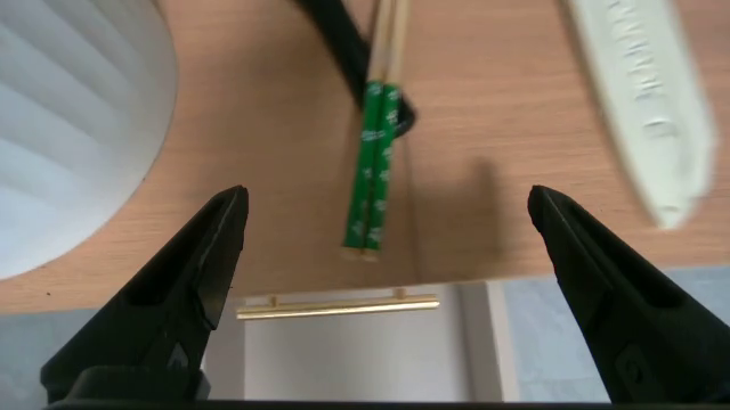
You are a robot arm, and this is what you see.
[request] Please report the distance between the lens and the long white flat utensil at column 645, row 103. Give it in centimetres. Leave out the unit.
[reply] 15.9
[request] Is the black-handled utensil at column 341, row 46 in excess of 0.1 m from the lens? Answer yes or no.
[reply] yes
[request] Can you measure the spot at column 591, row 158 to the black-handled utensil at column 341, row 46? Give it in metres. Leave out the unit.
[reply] 0.121
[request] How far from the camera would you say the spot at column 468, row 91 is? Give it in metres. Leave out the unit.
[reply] 0.168
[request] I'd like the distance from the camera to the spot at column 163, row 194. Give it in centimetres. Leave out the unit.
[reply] 16.2
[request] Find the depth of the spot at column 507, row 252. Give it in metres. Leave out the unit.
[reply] 0.154
